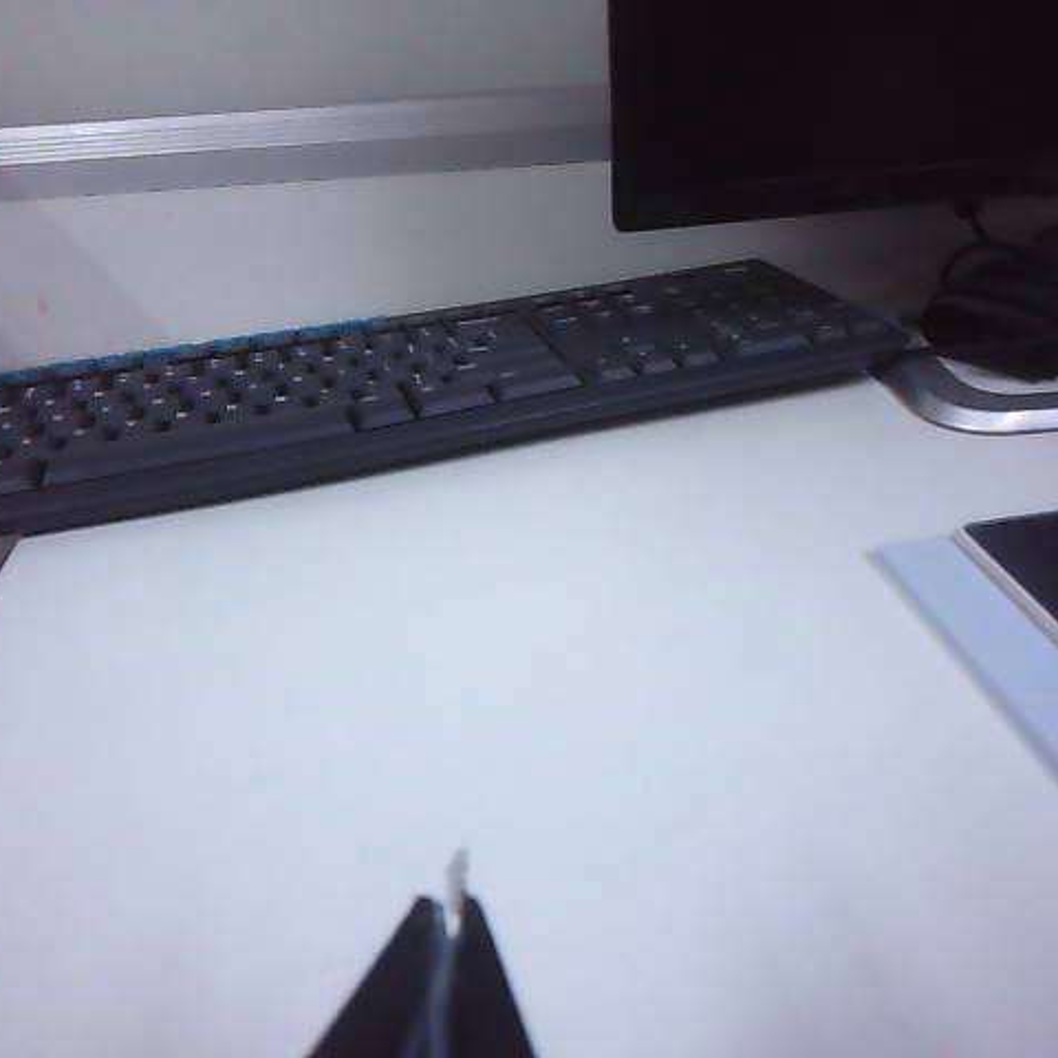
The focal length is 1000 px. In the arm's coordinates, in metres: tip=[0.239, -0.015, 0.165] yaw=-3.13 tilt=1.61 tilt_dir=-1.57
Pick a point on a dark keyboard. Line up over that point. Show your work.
Dark keyboard: at (355, 400)
Spot straight below the gripper: below the picture
Error right in the picture ≈ -0.070 m
Error up in the picture ≈ 0.305 m
Picture right, in the arm's axes = (cos(yaw), sin(yaw)) = (cos(-3.13), sin(-3.13)) = (-1.000, -0.012)
Picture up, in the arm's axes = (-sin(yaw), cos(yaw)) = (0.012, -1.000)
Move = error right · picture right + error up · picture up = -0.070 · (-1.000, -0.012) + 0.305 · (0.012, -1.000) = (0.074, -0.304) m
Target = tip + move = (0.239, -0.015) + (0.074, -0.304) = (0.313, -0.319) m
Distance to move = √(0.074² + (-0.304)²) = 0.313 m
Lined up already (within 0.02 m)? 0.313 ≥ 0.02, so no
